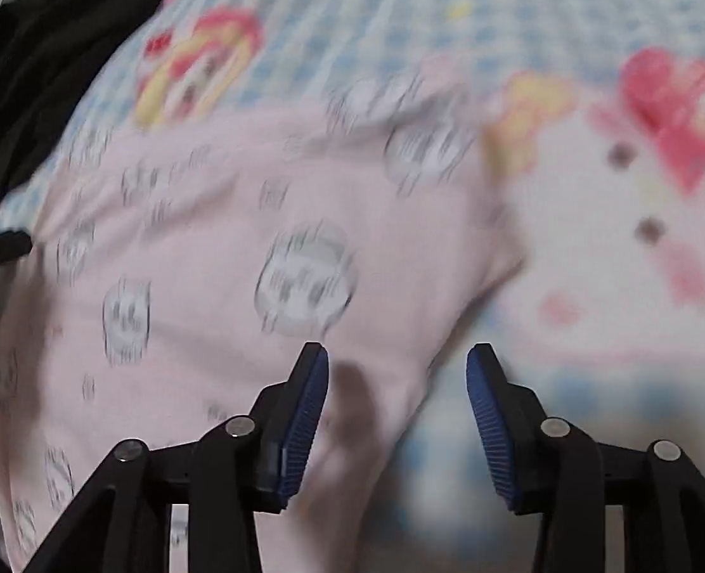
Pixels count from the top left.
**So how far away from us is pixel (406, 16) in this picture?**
215 mm.

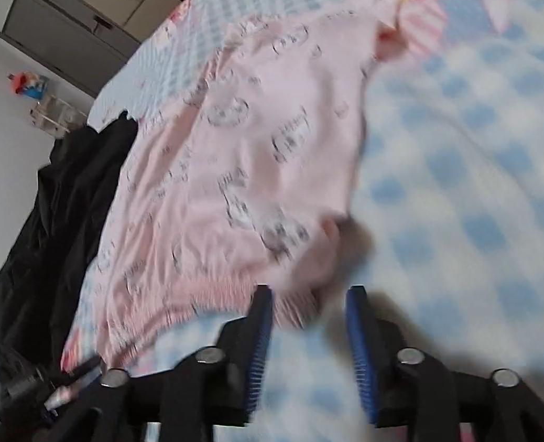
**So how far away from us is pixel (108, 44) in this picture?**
2378 mm.

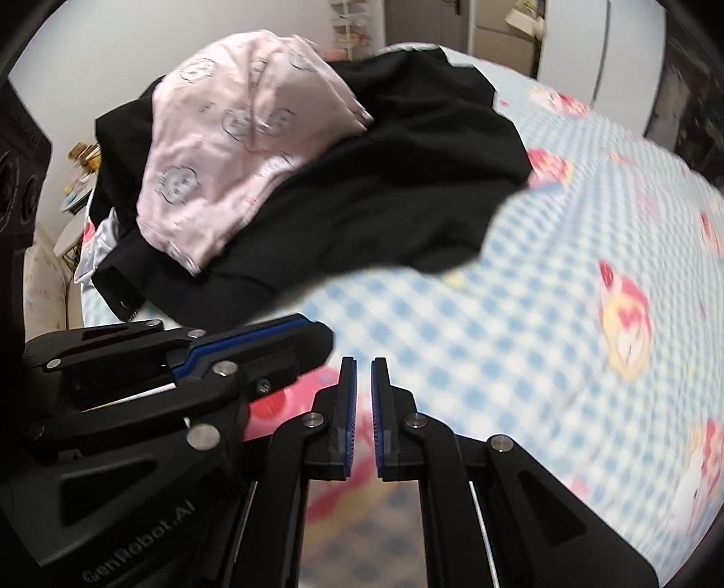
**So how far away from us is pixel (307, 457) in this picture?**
67 mm.

